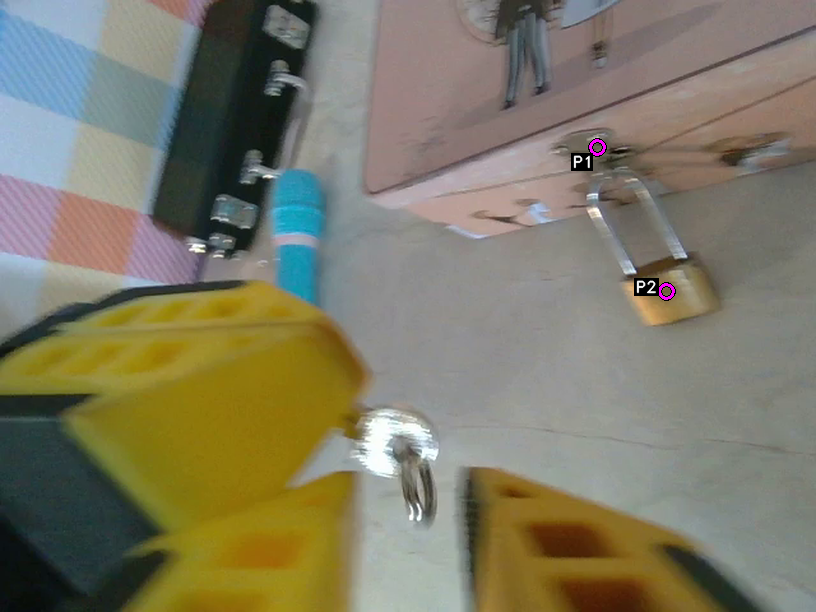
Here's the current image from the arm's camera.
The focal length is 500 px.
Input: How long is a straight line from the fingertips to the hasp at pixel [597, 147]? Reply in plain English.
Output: 15.2 centimeters.
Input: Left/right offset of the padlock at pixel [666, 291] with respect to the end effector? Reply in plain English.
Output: 10.8 centimeters right, more or less.
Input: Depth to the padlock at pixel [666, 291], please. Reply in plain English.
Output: Depth: 20.8 centimeters.
